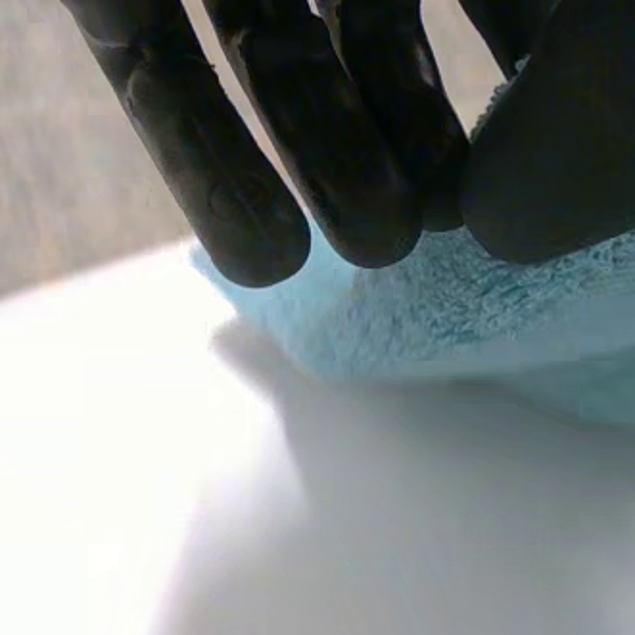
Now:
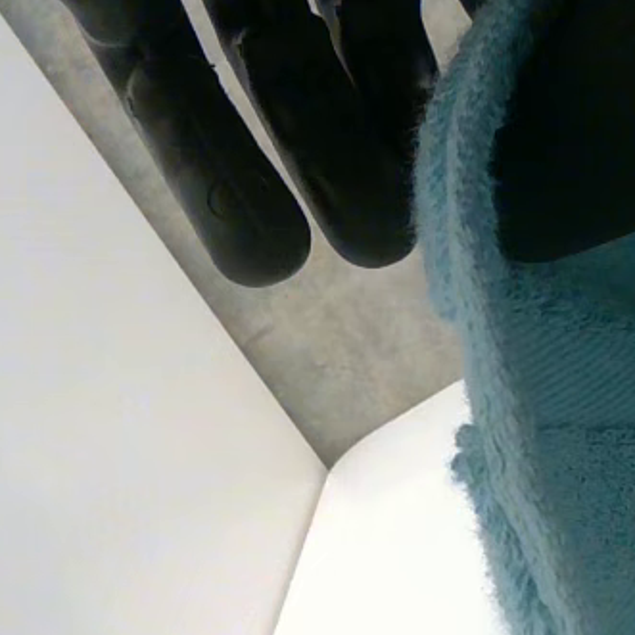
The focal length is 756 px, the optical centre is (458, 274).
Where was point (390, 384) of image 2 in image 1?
[56, 240]
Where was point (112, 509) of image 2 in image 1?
out of view
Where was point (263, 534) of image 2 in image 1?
out of view
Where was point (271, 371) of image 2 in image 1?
out of view
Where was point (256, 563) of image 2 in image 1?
out of view
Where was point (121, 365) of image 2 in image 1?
out of view
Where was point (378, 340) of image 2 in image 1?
[52, 185]
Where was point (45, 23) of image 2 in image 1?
out of view
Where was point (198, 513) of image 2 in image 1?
out of view
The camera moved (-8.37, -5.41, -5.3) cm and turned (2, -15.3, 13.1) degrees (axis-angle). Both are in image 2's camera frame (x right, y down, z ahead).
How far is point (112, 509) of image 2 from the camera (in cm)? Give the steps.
Match in image 1: out of view, so can't triangulate
Depth by eye: about 41.5 cm
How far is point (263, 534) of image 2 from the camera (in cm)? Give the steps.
Match in image 1: out of view, so can't triangulate
Depth by eye: about 53.7 cm
